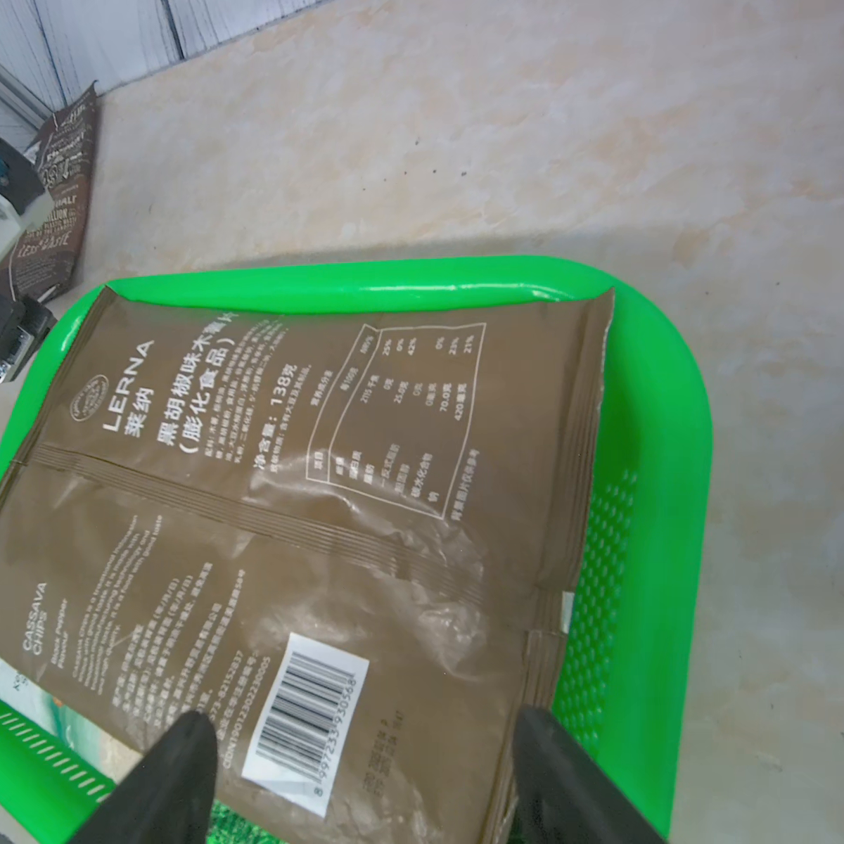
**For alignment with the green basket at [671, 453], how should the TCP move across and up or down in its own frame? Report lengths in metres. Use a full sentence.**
In the gripper frame, pointing the fingers straight at the green basket at [671, 453] calls for a shift of 0.093 metres to the right and 0.022 metres up.

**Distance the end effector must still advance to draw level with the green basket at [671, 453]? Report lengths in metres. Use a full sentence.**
Moving straight along its axis, the tool tip reaches the level of the green basket after 0.068 metres.

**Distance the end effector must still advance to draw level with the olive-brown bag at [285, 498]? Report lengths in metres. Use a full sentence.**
Moving straight along its axis, the tool tip reaches the level of the olive-brown bag after 0.098 metres.

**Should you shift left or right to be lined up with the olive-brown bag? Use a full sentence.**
In this image, the olive-brown bag sits on the gripper's left.

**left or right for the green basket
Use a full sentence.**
To grasp the green basket, the jaws have to slide right.

